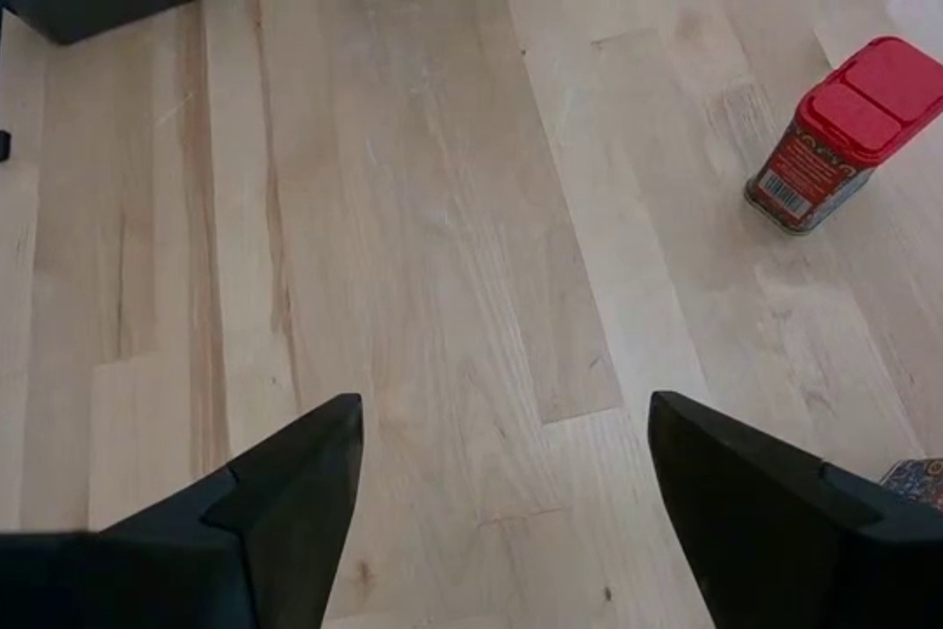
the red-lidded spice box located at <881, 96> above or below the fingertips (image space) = above
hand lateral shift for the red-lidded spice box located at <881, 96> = 19.4cm right
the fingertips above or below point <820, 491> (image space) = above
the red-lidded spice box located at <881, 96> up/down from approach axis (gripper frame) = 6.0cm up
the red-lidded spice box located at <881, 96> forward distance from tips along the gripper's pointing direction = 18.8cm
